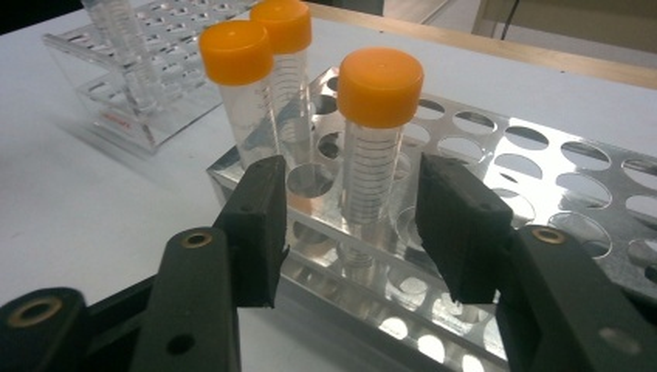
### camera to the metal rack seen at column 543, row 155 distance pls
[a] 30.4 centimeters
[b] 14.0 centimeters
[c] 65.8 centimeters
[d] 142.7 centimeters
[b] 14.0 centimeters

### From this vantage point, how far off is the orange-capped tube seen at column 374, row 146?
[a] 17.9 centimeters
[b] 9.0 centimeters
[b] 9.0 centimeters

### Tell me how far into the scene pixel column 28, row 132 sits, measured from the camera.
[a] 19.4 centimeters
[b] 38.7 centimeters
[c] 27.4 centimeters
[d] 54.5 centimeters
[c] 27.4 centimeters

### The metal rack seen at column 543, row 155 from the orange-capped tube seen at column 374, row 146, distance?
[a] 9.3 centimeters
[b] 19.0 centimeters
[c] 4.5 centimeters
[a] 9.3 centimeters

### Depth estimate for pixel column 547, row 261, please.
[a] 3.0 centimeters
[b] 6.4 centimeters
[b] 6.4 centimeters

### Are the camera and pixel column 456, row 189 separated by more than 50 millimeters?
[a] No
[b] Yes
[b] Yes

